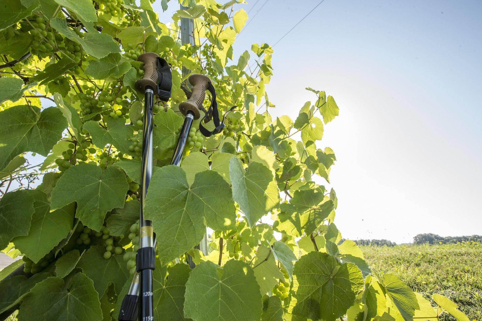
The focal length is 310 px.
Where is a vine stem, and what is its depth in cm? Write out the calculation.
Pixel: (220, 251)
Endpoints: (220, 266), (221, 237)
Span in the image = √((221 − 220)² + (266 − 237)²) = 29 px
Real span ≈ 8.2 cm
Depth = focal length × real span / span in the image = 310 × 8.2 / 29 = 87.7 cm
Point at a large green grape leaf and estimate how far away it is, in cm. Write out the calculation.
Pixel: (186, 208)
Endpoints: (154, 230), (227, 183)
Span in the image = √((227 − 154)² + (230 − 183)²) = 87 px
Real span ≈ 15.3 cm
Depth = focal length × real span / span in the image = 310 × 15.3 / 87 = 54.5 cm
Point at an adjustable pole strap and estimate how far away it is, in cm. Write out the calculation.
Pixel: (214, 114)
Endpoints: (211, 135), (212, 83)
Span in the image = √((212 − 211)² + (135 − 83)²) = 52 px
Real span ≈ 13.2 cm
Depth = focal length × real span / span in the image = 310 × 13.2 / 52 = 78.7 cm
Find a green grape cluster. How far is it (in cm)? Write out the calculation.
Pixel: (134, 248)
Endpoints: (130, 274), (135, 222)
Span in the image = √((135 − 130)² + (274 − 222)²) = 52 px
Real span ≈ 9.9 cm
Depth = focal length × real span / span in the image = 310 × 9.9 / 52 = 59.0 cm
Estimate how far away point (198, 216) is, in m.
0.563
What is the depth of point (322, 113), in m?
1.120
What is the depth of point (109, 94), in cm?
84.4
